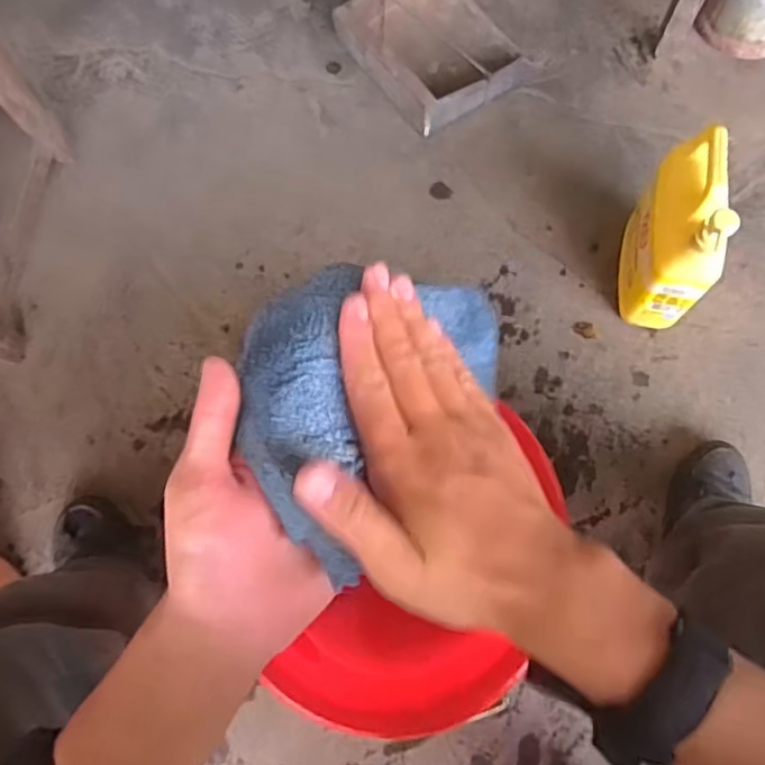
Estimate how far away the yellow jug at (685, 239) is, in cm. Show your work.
Endpoints: (719, 126), (645, 329)
True size ≈ 27.4 cm
Size in the image = √((719 - 645)² + (329 - 126)²) = 216 px
Focal length ≈ 680 px
Depth = focal length · true size / size in the image = 680 · 27.4 / 216 = 86.3 cm
